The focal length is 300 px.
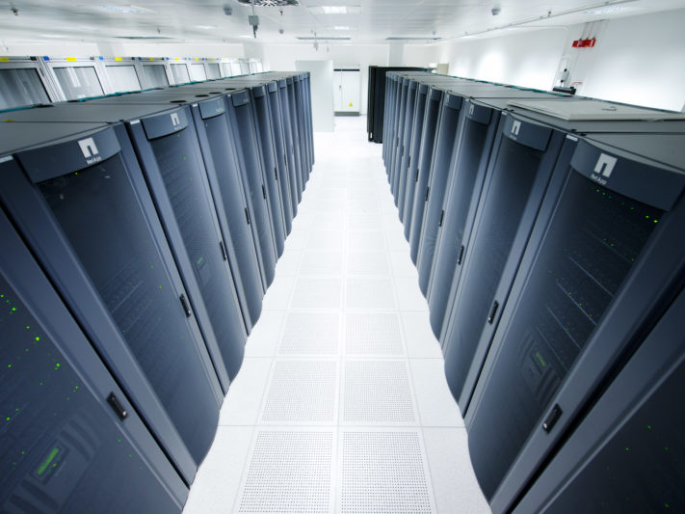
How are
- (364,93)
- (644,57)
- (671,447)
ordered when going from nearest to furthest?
(671,447)
(644,57)
(364,93)

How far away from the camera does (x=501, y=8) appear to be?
435cm

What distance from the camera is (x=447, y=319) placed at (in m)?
2.24

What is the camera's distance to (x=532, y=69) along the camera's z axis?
879 cm

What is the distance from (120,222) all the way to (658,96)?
8090mm

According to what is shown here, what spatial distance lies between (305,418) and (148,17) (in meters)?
7.47

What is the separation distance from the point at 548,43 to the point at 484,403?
1041 cm

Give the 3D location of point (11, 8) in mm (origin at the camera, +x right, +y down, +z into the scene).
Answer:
(-4684, -3525, 4442)

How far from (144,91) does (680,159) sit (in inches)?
126

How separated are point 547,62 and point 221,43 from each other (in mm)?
14229

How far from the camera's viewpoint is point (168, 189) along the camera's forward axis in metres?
1.46

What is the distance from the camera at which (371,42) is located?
40.5 ft

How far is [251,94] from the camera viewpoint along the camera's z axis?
8.65 ft

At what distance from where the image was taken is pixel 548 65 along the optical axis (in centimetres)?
799

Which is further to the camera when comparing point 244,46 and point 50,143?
point 244,46

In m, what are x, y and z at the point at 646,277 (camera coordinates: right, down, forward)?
(0.74, 0.05, 0.69)

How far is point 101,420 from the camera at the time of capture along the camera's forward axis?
1027mm

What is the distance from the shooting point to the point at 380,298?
121 inches

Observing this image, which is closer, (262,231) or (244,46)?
(262,231)

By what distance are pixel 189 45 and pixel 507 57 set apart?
49.6ft

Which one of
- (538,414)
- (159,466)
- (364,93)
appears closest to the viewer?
(538,414)

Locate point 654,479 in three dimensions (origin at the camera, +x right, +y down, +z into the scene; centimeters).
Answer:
(75, 53, 68)

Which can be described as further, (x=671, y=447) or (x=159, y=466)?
(x=159, y=466)
